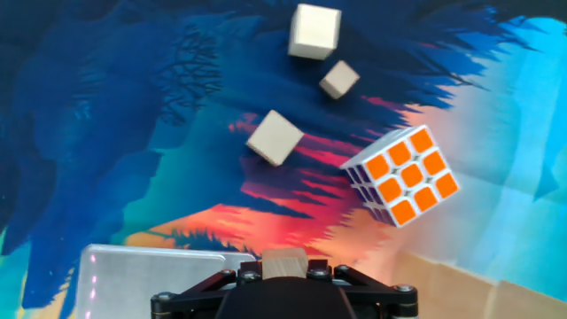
In the actual world, the point at (133, 123) is how far from the point at (511, 76)? No need to be exact. Use a full sentence.

Going straight from the point at (133, 123) to the point at (511, 76) covers 33 cm.

Is the separation between the point at (333, 130) and the camera under 60 cm? Reply YES or NO.

YES

What's the depth to the point at (133, 123)? No need to be exact. Use a full sentence.

The distance from the camera to the point at (133, 123) is 31 cm.

How much farther from the viewer is the point at (511, 76) than the point at (160, 87)? No need to be exact. Use a full sentence.

The depth offset of the point at (511, 76) relative to the point at (160, 87) is 5 cm.

Quick one: depth of the point at (63, 139)? No need to be exact. Use a full sentence.

Relative to the camera, the point at (63, 139) sits at a depth of 30 cm.

